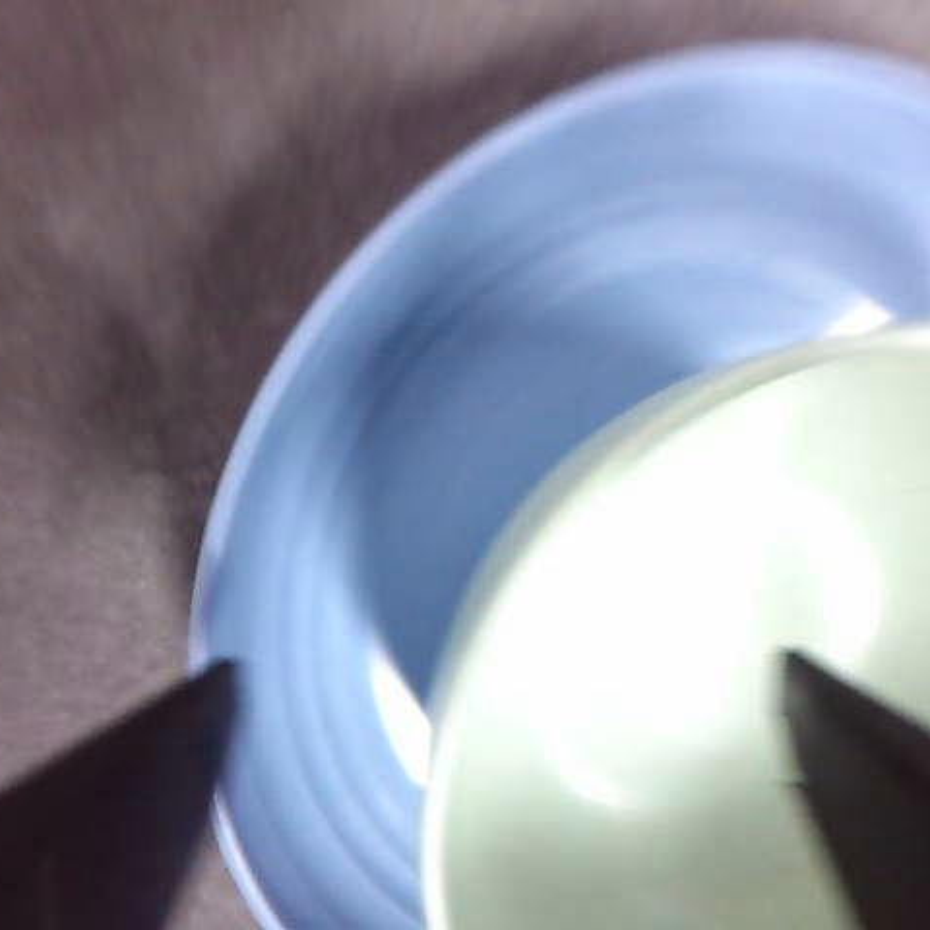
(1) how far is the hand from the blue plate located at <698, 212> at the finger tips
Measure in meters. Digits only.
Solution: 0.096
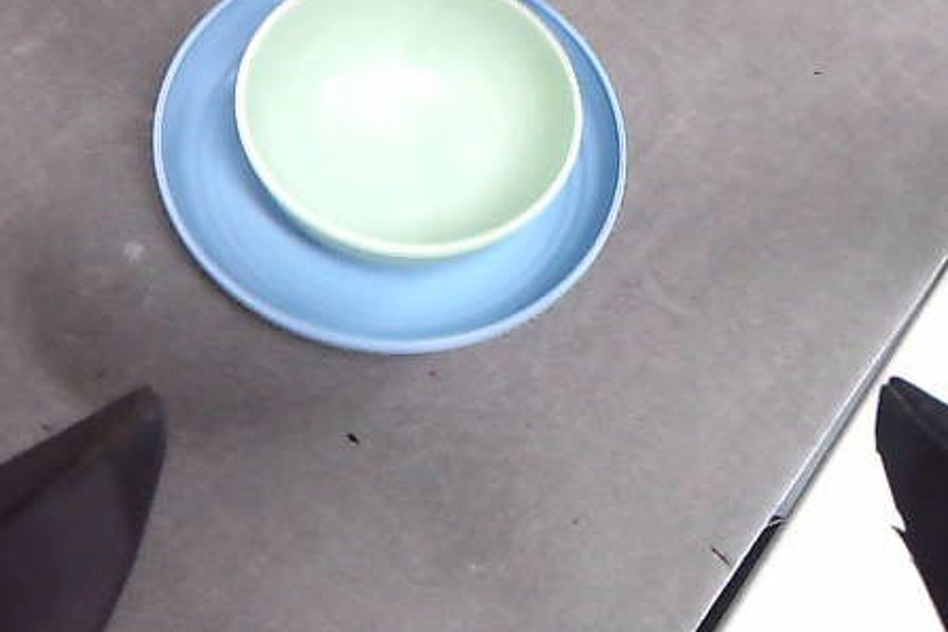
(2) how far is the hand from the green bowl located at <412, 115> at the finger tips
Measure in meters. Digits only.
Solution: 0.351
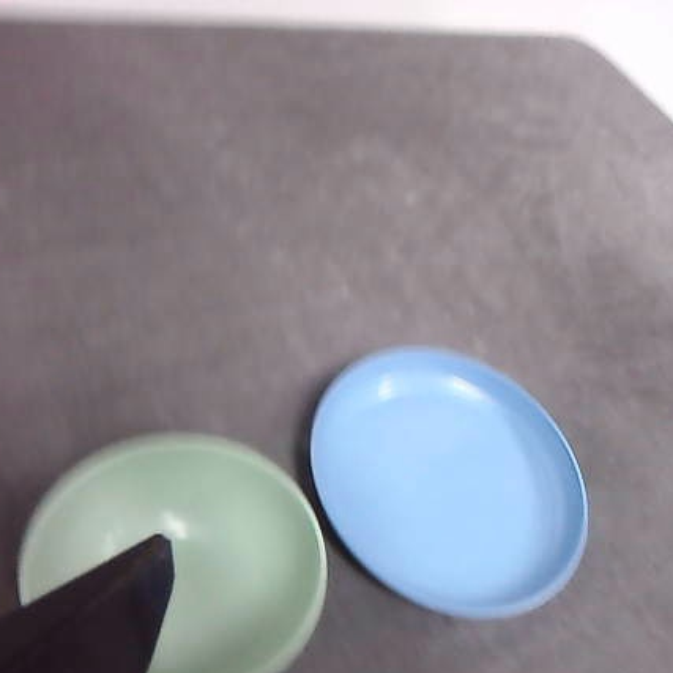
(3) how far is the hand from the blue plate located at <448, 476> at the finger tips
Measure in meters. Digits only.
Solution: 0.370
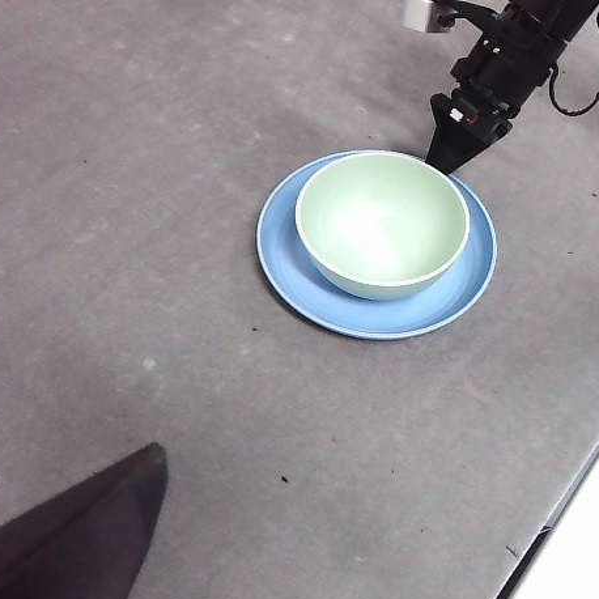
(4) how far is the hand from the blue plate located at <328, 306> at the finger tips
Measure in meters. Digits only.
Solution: 0.355
